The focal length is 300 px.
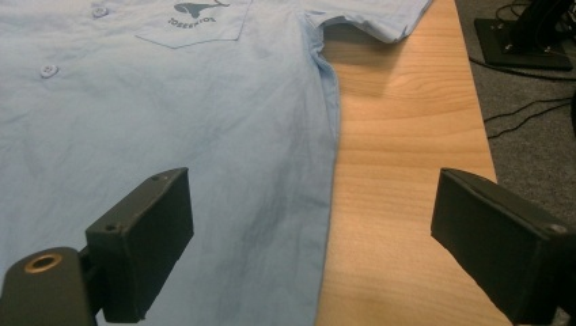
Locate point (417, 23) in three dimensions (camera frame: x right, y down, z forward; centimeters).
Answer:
(10.4, -11.1, 23.5)

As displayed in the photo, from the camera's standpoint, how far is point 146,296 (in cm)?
6.7

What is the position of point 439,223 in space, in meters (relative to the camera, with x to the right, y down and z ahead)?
(0.045, 0.018, 0.087)

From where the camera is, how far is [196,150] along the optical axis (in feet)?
0.59

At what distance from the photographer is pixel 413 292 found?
0.436 ft

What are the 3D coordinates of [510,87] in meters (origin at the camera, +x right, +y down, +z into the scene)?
(0.833, -0.281, 1.096)

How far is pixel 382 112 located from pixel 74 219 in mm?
187

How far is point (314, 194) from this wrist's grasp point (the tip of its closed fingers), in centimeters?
4.3

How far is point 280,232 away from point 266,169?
0.126 feet

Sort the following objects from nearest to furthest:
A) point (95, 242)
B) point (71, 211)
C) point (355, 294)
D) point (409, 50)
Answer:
point (95, 242)
point (355, 294)
point (71, 211)
point (409, 50)

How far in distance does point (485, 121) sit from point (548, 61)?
0.41 m

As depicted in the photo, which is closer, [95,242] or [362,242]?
[95,242]

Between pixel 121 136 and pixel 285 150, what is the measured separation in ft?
0.34

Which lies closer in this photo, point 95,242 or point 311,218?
point 95,242

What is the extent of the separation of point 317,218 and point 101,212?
116mm

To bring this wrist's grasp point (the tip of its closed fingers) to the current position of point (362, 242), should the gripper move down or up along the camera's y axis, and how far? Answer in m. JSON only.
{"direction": "down", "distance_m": 0.033}

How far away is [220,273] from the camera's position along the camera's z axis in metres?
0.14

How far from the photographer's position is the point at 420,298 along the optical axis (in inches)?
5.17

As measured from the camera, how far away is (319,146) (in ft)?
0.56

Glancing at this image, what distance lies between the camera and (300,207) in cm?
15.1

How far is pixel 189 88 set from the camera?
20.3 centimetres

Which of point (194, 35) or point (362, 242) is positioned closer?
point (362, 242)

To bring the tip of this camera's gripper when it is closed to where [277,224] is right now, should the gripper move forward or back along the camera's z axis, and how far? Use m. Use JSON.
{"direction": "forward", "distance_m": 0.034}

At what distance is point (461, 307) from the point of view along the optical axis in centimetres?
12.9

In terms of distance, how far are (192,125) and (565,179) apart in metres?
1.15

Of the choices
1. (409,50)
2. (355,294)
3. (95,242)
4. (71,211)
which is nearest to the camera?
(95,242)

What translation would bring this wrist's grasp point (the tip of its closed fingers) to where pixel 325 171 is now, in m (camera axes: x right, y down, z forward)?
(0.012, -0.002, 0.049)
